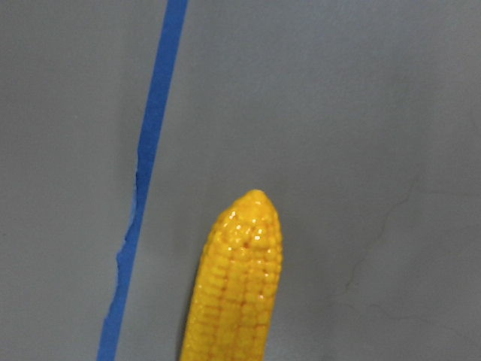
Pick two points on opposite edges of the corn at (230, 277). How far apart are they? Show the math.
True span: about 3.6 cm
Opposite edges: (198, 271), (277, 287)
Span in the image = sqrt((277 - 198)^2 + (287 - 271)^2) = 81 px
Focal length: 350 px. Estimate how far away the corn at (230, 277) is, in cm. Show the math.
Depth = focal length * true span / span in the image = 350 * 3.6 / 81 = 15.6 cm
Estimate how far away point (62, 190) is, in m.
0.186
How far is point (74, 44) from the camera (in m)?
0.176
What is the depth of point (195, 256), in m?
0.187
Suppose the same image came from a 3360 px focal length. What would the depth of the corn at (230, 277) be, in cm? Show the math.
Depth = focal length * true span / span in the image = 3360 * 3.6 / 81 = 149.3 cm
